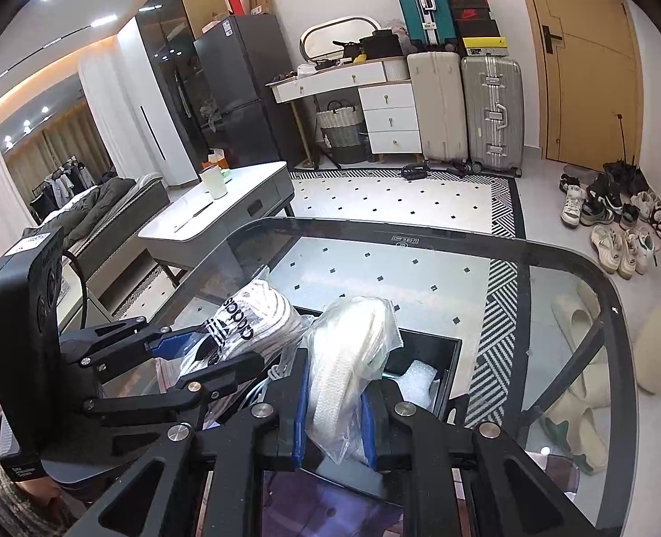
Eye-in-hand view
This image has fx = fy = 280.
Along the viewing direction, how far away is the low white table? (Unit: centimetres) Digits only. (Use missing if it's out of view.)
93
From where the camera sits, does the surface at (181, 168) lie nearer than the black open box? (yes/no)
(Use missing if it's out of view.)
No
